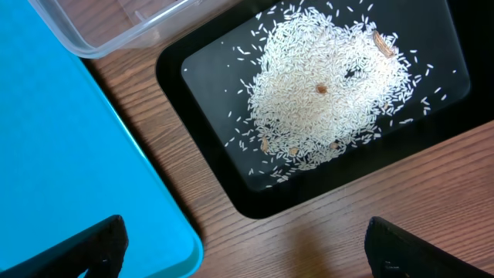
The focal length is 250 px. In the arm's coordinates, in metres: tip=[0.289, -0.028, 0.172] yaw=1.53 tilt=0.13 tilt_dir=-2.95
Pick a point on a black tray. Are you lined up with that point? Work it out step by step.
Black tray: pixel (259, 201)
Going straight down, the gripper lands at: (251, 120)
Offset right in the picture ≈ 0.011 m
Offset up in the picture ≈ -0.093 m
Picture right, in the arm's axes = (cos(yaw), sin(yaw)) = (cos(1.53), sin(1.53)) = (0.041, 0.999)
Picture up, in the arm's axes = (-sin(yaw), cos(yaw)) = (-0.999, 0.041)
Move = offset right × picture right + offset up × picture up = 0.011 × (0.041, 0.999) + (-0.093) × (-0.999, 0.041) = (0.093, 0.007) m
New position = tip + move = (0.289, -0.028) + (0.093, 0.007) = (0.382, -0.021) m
Length of the move = √(0.093² + 0.007²) = 0.093 m
Lined up (within 0.02 m)? 0.093 ≥ 0.02, so no
